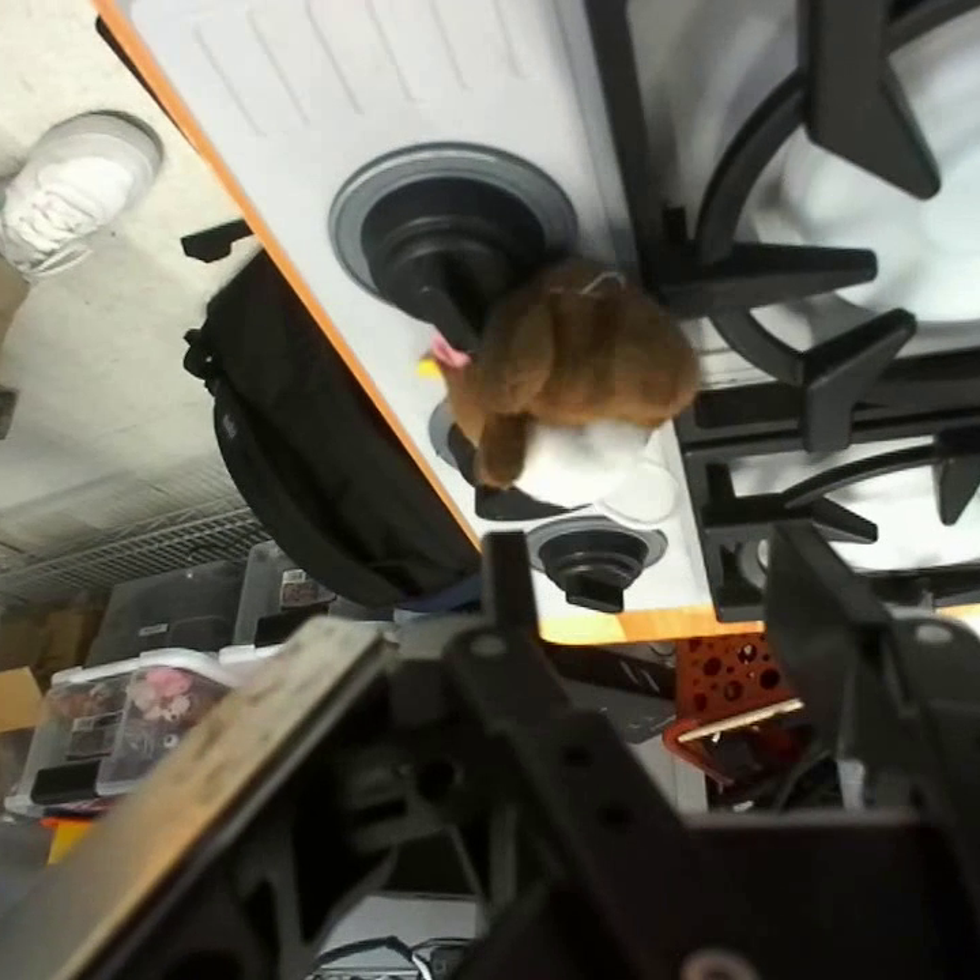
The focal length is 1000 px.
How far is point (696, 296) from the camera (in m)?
0.209
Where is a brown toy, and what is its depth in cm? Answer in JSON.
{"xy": [581, 358], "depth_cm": 19.6}
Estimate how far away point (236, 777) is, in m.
0.095
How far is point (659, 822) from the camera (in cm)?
8.9
